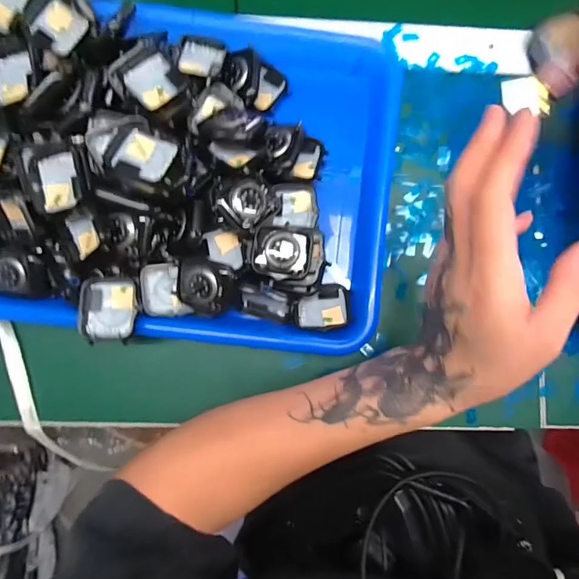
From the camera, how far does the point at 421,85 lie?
319 millimetres

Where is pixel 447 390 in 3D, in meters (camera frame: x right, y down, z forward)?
(0.093, 0.058, 0.211)

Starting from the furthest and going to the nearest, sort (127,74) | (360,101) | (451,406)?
(360,101), (127,74), (451,406)

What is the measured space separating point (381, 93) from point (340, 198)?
8.8 centimetres

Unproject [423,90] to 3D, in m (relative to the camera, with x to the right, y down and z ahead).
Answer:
(0.119, -0.171, 0.318)

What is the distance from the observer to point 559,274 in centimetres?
19.0

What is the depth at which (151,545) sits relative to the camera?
0.233 meters

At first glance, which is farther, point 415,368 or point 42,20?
point 42,20

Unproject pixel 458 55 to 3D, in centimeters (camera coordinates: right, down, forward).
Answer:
(15.1, -20.5, 32.0)

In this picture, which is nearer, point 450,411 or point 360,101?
point 450,411

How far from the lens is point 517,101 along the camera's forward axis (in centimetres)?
23.6

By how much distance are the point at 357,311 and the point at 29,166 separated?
0.247m

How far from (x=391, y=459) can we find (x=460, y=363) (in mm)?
183

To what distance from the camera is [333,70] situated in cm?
31.0

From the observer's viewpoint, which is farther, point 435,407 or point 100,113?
point 100,113

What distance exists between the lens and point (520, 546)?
334 millimetres

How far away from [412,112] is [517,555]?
40.7 cm

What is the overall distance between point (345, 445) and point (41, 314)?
0.248m

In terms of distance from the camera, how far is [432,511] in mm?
323

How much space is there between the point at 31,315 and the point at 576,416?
436mm

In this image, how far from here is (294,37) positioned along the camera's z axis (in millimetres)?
309

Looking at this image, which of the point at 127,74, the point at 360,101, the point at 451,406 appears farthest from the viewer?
the point at 360,101

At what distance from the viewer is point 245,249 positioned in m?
0.286
